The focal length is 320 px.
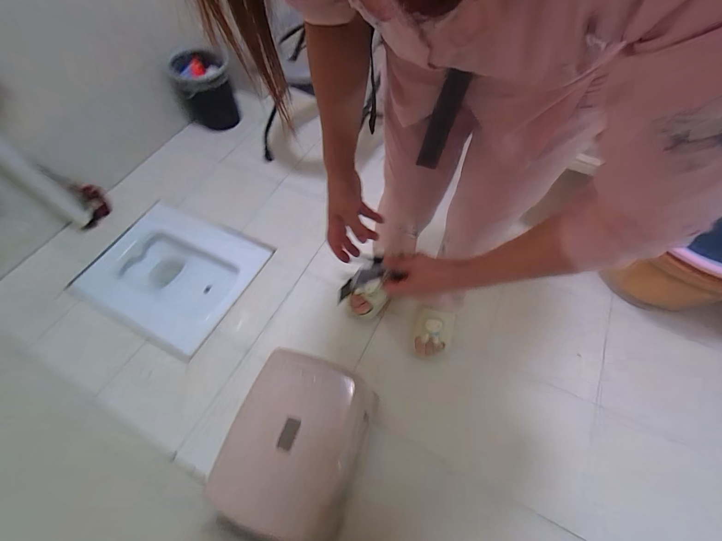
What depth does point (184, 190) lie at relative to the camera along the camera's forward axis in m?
1.49

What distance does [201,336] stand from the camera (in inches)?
39.40

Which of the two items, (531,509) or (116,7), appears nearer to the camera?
(531,509)

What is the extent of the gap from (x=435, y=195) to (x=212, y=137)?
55.49 inches

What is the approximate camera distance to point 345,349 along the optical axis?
96.3cm

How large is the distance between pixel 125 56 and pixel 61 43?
0.741ft

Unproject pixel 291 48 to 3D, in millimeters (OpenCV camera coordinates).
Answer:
(-264, -846, 1225)

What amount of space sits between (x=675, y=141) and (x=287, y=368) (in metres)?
0.64

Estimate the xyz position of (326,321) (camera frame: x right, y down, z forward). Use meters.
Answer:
(-0.106, 0.158, 0.998)

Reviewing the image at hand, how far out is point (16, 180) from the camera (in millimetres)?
1056

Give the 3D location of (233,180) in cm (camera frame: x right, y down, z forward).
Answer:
(-61.7, -43.5, 155.3)

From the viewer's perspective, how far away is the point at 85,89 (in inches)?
47.24

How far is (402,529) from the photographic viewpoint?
0.77m

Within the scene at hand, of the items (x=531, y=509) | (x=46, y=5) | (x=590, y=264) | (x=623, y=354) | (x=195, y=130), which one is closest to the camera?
(x=590, y=264)

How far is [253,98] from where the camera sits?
62.08 inches

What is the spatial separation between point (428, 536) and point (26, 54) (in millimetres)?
1790

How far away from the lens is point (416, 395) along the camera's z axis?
930 mm

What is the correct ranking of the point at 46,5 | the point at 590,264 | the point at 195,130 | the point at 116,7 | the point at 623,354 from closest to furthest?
1. the point at 590,264
2. the point at 623,354
3. the point at 46,5
4. the point at 116,7
5. the point at 195,130

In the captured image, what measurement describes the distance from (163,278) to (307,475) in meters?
0.95

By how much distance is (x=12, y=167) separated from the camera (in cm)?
102.8

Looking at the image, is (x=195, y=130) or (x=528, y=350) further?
(x=195, y=130)

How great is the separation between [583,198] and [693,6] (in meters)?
0.18

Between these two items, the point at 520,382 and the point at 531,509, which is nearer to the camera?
the point at 531,509
